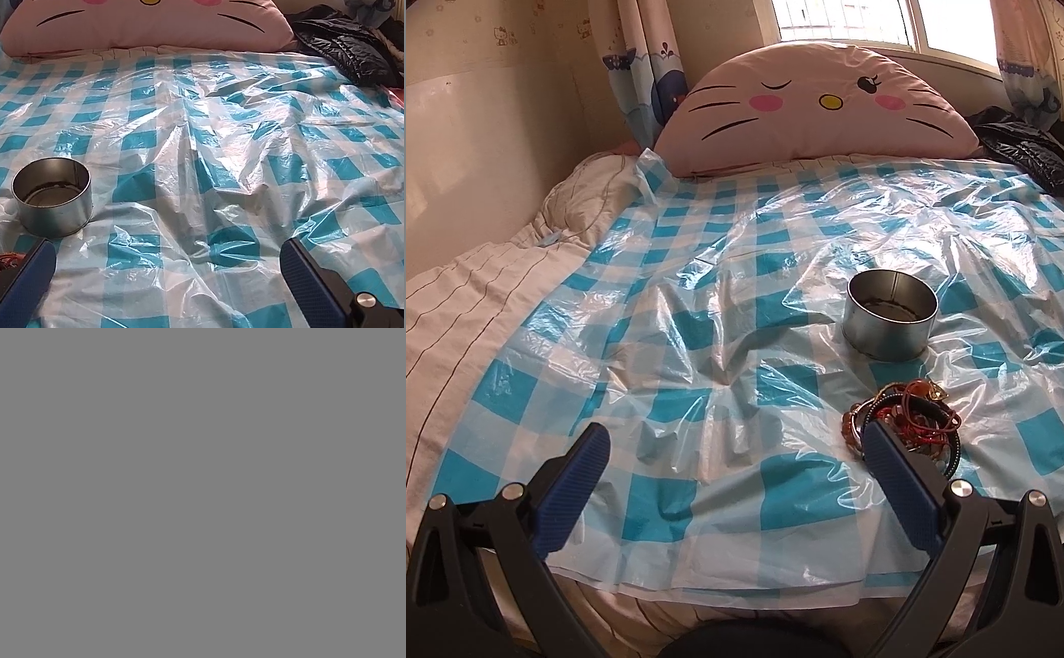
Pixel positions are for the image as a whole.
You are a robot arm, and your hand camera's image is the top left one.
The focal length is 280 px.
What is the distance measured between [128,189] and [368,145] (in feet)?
1.474

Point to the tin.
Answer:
(53, 203)

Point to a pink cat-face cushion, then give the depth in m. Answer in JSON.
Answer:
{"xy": [146, 0], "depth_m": 0.814}

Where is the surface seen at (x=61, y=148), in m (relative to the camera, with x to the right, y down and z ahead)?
(-0.225, -0.026, 0.405)

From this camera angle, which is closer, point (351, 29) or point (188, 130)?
point (188, 130)

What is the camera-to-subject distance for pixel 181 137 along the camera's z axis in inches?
16.61

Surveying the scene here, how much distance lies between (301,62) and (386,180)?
59.4 centimetres

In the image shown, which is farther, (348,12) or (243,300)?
(348,12)

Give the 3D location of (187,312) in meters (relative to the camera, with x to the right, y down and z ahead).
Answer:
(-0.010, 0.125, 0.210)

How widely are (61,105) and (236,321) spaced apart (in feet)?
1.829

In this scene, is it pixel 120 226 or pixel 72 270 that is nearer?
pixel 72 270

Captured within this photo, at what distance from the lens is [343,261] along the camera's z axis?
247mm

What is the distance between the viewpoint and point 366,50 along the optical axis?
79.9 cm

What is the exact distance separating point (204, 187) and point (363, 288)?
0.720ft

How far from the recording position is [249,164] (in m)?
0.383

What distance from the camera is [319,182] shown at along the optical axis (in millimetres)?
367

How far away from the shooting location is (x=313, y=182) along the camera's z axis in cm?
36.5

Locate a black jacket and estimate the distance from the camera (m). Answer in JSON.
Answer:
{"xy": [348, 49], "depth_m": 0.815}

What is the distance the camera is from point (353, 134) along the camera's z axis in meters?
0.508

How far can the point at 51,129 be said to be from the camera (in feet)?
1.468
